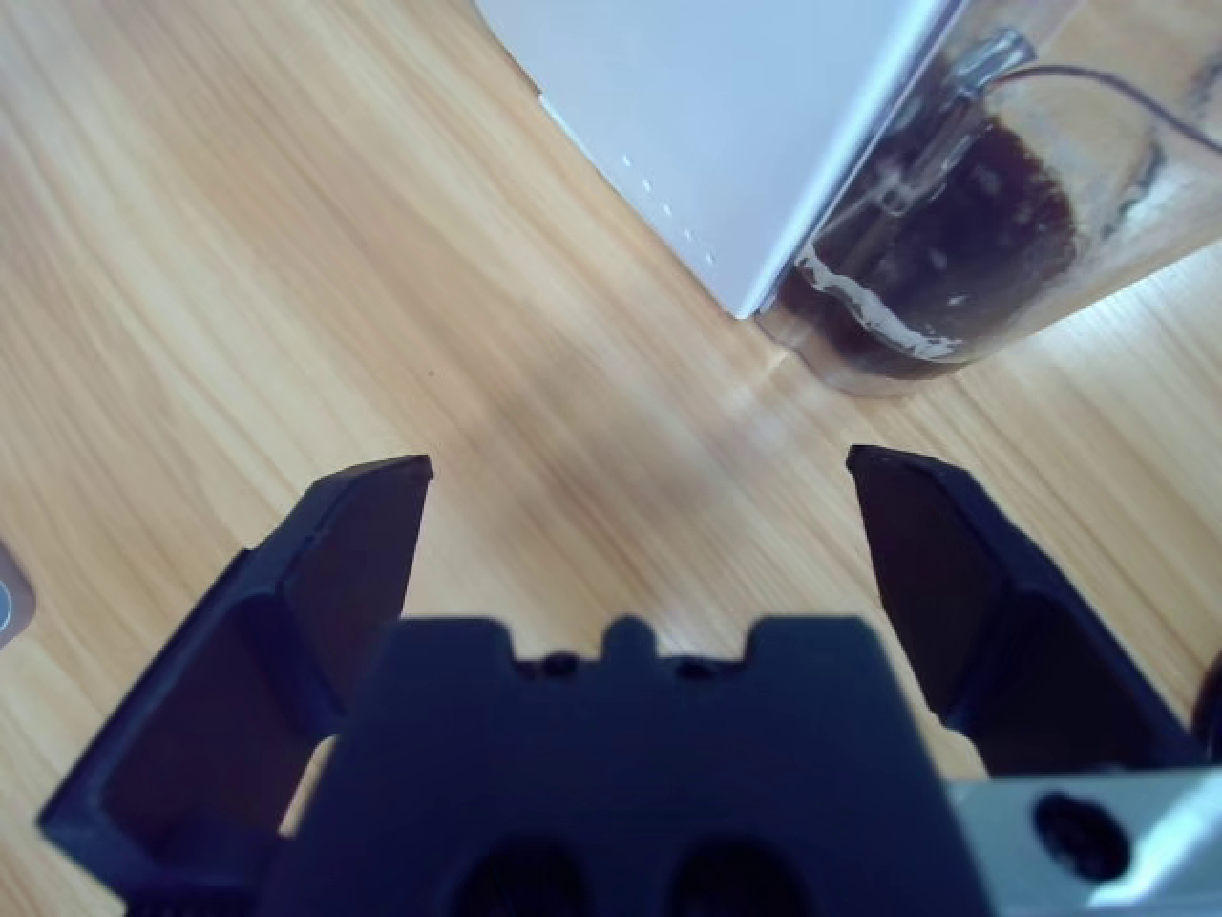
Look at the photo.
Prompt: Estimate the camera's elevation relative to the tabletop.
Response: 0.213 meters

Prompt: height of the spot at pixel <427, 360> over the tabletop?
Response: 0.000 meters

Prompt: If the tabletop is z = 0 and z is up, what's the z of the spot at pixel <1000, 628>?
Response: 0.137 meters

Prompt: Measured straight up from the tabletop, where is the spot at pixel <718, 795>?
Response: 0.168 meters

